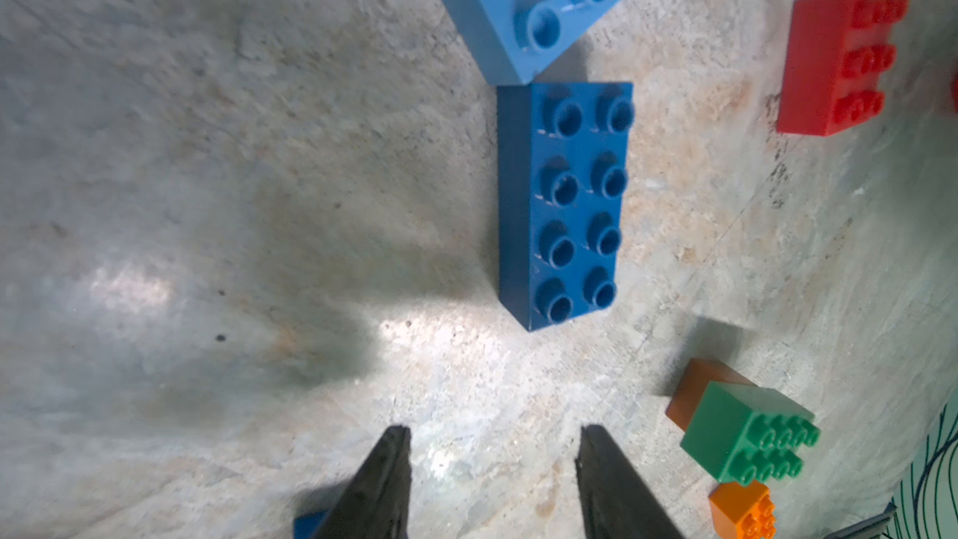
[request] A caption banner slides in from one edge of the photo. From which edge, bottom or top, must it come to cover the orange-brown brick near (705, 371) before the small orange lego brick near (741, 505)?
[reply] top
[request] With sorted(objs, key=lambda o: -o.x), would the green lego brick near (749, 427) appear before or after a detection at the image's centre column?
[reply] before
